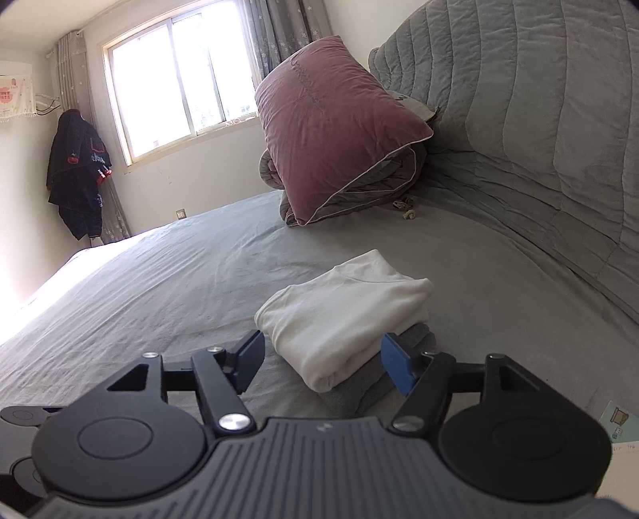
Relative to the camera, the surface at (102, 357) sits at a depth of 47.7 cm.
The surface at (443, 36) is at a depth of 62.3 cm.
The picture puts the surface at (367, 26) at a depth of 127.3 cm.
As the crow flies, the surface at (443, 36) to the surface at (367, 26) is 95.0 cm.
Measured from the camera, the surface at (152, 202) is 235.3 cm away.
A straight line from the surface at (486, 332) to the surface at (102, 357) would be 69.9 cm long.
